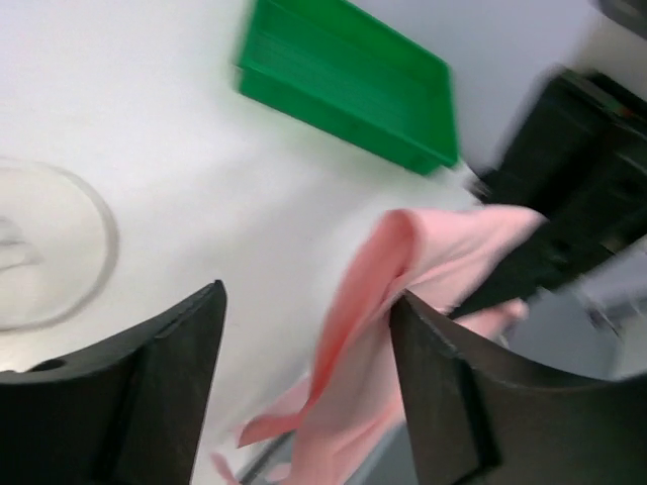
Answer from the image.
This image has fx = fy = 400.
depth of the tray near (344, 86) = 65.2 centimeters.
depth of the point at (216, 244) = 43.9 centimeters.
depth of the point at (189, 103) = 49.0 centimeters.
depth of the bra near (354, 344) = 13.4 centimeters.
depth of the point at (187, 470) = 11.0 centimeters.
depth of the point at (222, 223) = 45.2 centimeters.
